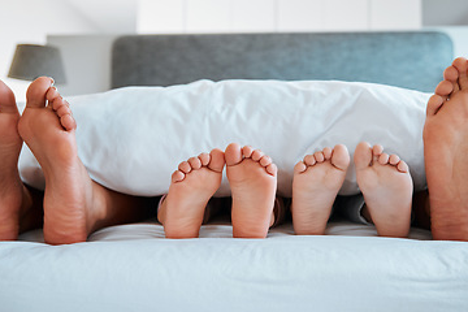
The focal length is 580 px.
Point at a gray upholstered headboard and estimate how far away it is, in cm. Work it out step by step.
Pixel: (285, 57)
Edges: (113, 60), (451, 57)
Size in the image = sqrt((451 - 113)^2 + (60 - 57)^2) = 338 px
Actual size: about 154.5 cm
Depth = focal length * actual size / size in the image = 580 * 154.5 / 338 = 265.1 cm
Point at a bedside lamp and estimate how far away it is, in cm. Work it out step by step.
Pixel: (37, 63)
Edges: (13, 60), (63, 66)
Size in the image = sqrt((63 - 13)^2 + (66 - 60)^2) = 50 px
Actual size: about 24.1 cm
Depth = focal length * actual size / size in the image = 580 * 24.1 / 50 = 279.6 cm
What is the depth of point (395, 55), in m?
2.569
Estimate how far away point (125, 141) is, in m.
1.070
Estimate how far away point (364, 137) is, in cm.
105.2
